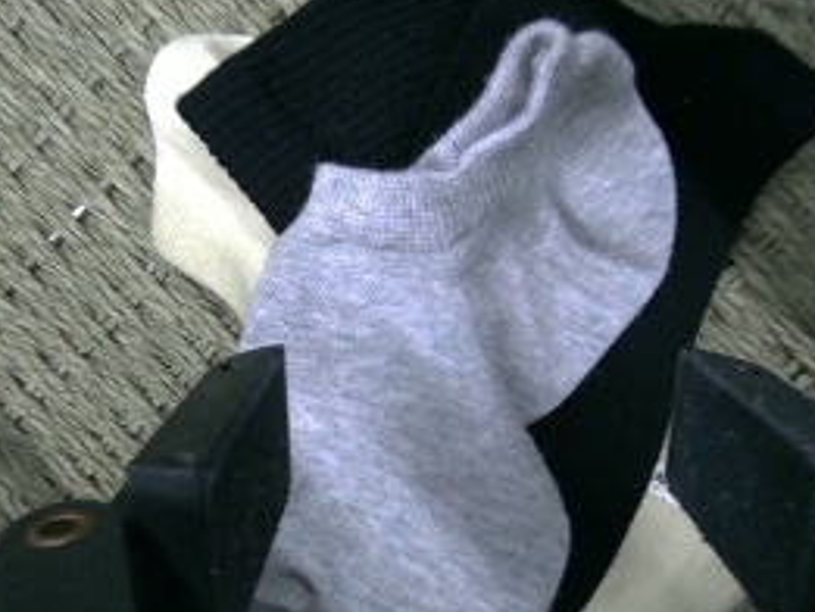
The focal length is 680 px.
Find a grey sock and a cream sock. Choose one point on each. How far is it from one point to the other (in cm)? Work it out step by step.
Grey sock: at (463, 270), depth ≈ 12.7 cm
Cream sock: at (213, 235), depth ≈ 16.1 cm
Offset in the image plane ≈ 5.8 cm
Depth offset = 16.1 - 12.7 = 3.4 cm
Straight-line distance = √(offset in the image plane² + depth offset²) = √(5.8² + 3.4²) = 6.7 cm
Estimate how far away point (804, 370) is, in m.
0.17
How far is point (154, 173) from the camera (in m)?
0.18
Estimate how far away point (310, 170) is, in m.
0.14
